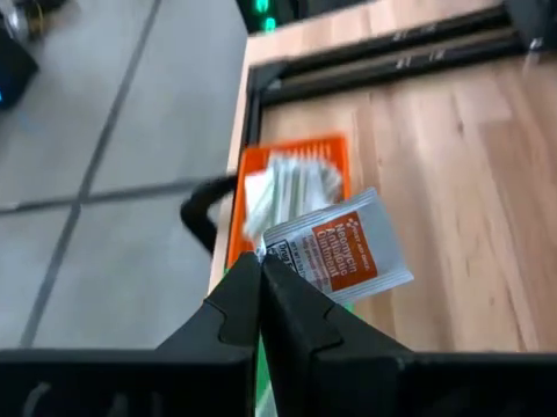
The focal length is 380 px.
depth reading for the orange label: 4.3 in.
grip width for the orange label: 0.6 in.
range to the white antiseptic packet seen at (335, 243): 4.3 in.
